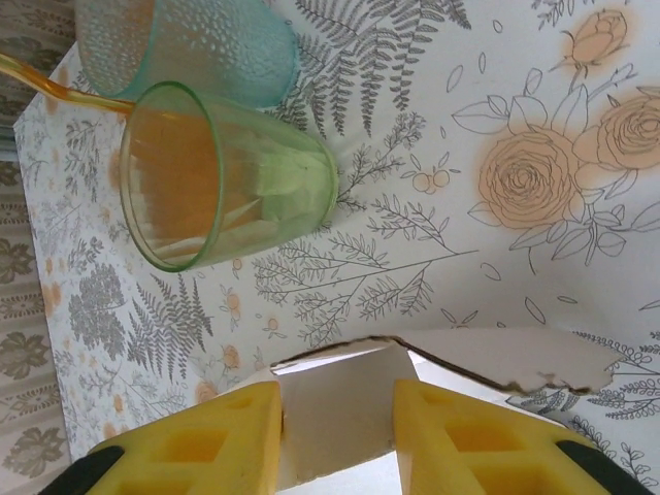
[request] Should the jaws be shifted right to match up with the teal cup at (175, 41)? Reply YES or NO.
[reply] NO
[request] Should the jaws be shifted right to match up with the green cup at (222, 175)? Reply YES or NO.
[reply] NO
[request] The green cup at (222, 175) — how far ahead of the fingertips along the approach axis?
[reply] Around 81 mm
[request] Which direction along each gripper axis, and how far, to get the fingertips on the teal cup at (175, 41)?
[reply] Left: 67 mm, then up: 79 mm, then forward: 120 mm
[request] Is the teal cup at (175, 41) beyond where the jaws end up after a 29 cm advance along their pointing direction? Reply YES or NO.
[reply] NO
